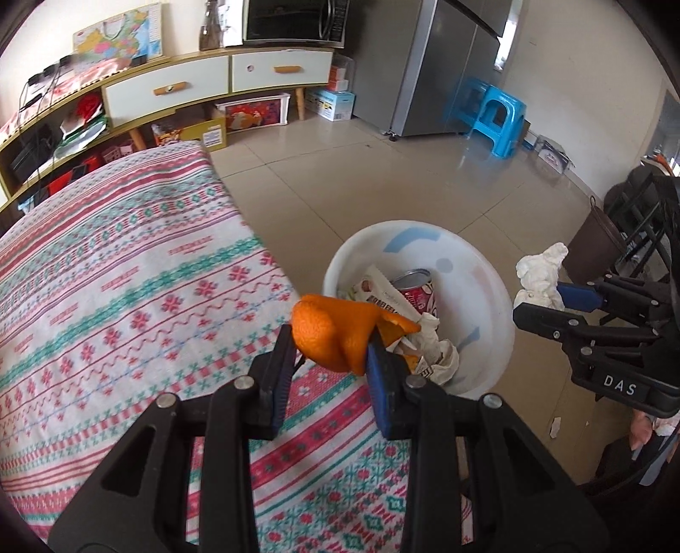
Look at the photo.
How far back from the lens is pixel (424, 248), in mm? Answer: approximately 279 mm
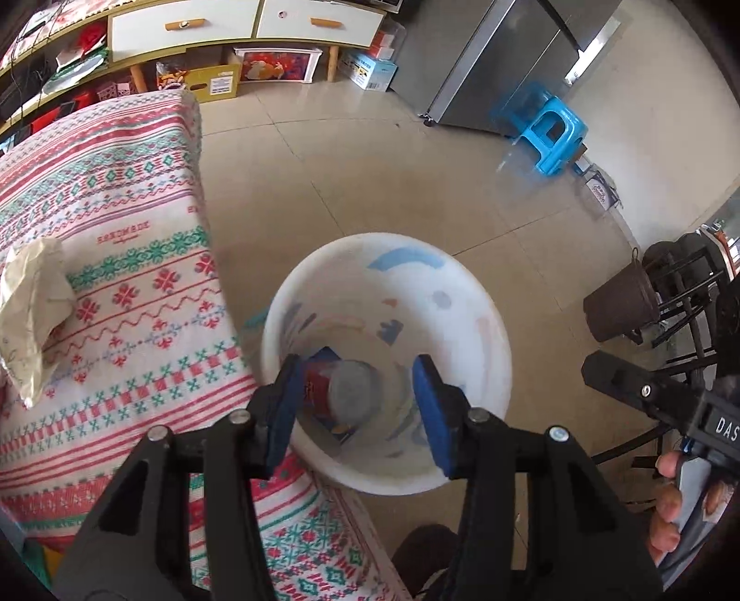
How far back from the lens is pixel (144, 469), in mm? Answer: approximately 49 mm
